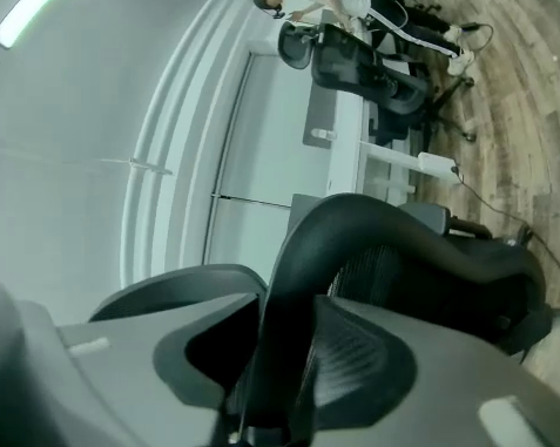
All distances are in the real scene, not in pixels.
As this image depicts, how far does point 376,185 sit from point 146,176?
5.806 feet

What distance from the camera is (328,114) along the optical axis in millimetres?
1254

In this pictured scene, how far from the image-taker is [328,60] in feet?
2.14

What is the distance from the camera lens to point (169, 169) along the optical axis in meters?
1.32

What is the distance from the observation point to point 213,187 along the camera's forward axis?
1.61m

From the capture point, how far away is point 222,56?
1322 mm

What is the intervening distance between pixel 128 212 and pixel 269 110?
1506 millimetres

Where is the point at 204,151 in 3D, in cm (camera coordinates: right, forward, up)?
(-67.8, 145.2, 63.3)

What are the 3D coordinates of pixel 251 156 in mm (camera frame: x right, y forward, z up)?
(-271, 1602, 632)

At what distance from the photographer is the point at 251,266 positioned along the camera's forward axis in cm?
164.7

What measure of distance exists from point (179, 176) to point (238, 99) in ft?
3.34

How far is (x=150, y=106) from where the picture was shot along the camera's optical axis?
898 millimetres

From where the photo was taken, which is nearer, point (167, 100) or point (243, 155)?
point (167, 100)

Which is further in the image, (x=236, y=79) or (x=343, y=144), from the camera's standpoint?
(x=236, y=79)

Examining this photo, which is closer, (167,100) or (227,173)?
(167,100)

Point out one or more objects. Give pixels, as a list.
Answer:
- office chair (299, 270)

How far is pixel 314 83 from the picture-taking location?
1.26m

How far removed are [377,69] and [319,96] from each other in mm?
677
